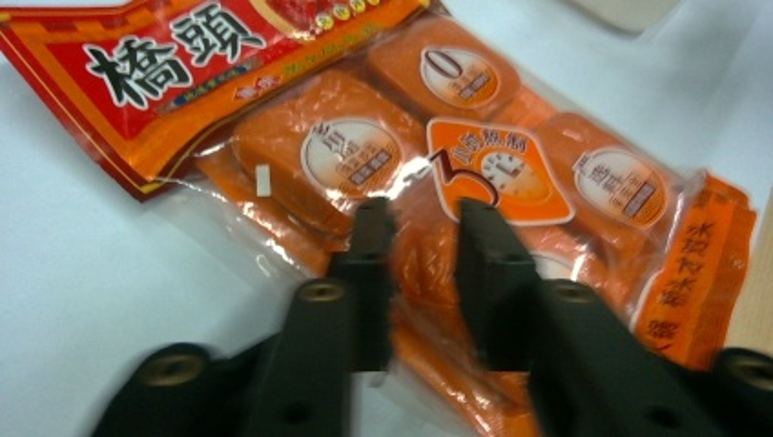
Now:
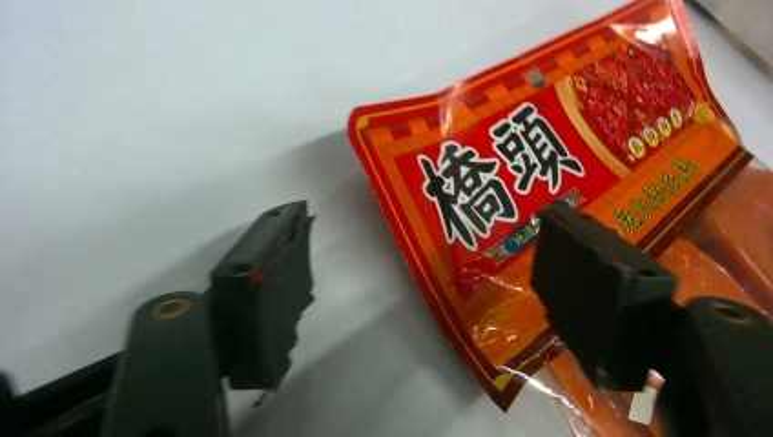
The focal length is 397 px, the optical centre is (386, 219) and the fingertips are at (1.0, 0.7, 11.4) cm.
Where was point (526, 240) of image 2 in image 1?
[196, 96]
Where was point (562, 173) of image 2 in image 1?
[242, 48]
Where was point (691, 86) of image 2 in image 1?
out of view
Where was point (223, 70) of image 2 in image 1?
out of view
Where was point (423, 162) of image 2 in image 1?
[92, 51]
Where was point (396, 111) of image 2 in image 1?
[57, 14]
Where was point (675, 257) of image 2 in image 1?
[322, 86]
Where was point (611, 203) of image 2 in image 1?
[288, 62]
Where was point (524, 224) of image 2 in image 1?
[197, 86]
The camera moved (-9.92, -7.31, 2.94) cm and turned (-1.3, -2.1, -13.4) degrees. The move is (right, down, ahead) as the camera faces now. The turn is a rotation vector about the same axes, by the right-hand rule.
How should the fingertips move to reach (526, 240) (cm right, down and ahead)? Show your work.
Same point in image 1: (196, 96)
Lens distortion: small
With the camera's turn undone = (196, 96) rotated by (1.3, 2.1, 13.4) degrees = (246, 49)
Disparity in x = 246 - 526 = -280 px
Pixels from centre = 246 - 386 = -140 px
Depth = (focal length · move right - pixels from centre · move ahead) / disparity = (397 · (-9.92) - (-140) · 2.94) / (-280) = (-3938.24 - (-411.6)) / (-280) = -3526.64 / (-280) = 12.6 cm
Right of the camera = (x - centre x) · depth / focal length = (526 - 386) · 12.6 / 397 = 4.4 cm
Down from the camera = (y - centre y) · depth / focal length = (240 - 219) · 12.6 / 397 = 0.7 cm
From the fingertips = (right, down, depth) - fingertips = (4.4, 0.7, 12.6) - (1.0, 0.7, 11.4) = (3.4, 0.0, 1.2) cm
Between the fingers? maybe
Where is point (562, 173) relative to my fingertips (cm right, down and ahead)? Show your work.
Same point in image 1: (242, 48)
Lens distortion: small
With the camera's turn undone = (242, 48) rotated by (1.3, 2.1, 13.4) degrees = (301, 12)
Disparity in x = 301 - 562 = -261 px
Pixels from centre = 301 - 386 = -85 px
Depth = (focal length · move right - pixels from centre · move ahead) / disparity = (397 · (-9.92) - (-85) · 2.94) / (-261) = (-3938.24 - (-249.9)) / (-261) = -3688.34 / (-261) = 14.1 cm
Right of the camera = (x - centre x) · depth / focal length = (562 - 386) · 14.1 / 397 = 6.3 cm
Down from the camera = (y - centre y) · depth / focal length = (173 - 219) · 14.1 / 397 = -1.6 cm
From the fingertips = (right, down, depth) - fingertips = (6.3, -1.6, 14.1) - (1.0, 0.7, 11.4) = (5.3, -2.3, 2.7) cm
Between the fingers? no
